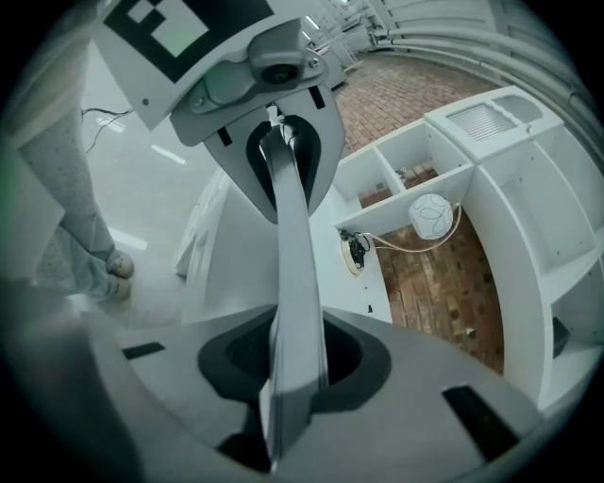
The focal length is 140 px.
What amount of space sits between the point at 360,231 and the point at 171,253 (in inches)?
36.39

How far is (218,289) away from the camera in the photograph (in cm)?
13.1

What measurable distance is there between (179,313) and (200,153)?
112.2 cm

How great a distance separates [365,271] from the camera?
55.4cm

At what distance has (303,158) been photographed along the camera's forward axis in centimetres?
10.7

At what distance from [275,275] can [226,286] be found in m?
0.068

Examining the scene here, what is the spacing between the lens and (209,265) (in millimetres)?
134

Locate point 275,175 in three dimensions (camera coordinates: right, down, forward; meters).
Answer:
(-0.018, -0.043, 0.096)

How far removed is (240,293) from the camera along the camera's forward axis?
0.475 ft

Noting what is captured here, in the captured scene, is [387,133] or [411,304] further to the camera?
[387,133]

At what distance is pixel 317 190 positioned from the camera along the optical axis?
111 millimetres

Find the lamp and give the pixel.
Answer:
(434, 215)

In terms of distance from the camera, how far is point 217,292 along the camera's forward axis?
0.423 feet

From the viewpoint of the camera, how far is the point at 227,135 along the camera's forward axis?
7.2 cm

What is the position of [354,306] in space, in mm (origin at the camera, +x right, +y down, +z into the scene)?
(169, 217, 404)

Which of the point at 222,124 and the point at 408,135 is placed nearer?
the point at 222,124

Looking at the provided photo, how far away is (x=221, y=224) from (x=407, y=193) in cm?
45.3

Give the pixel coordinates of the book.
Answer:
[293,274]

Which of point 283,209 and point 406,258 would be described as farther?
point 406,258
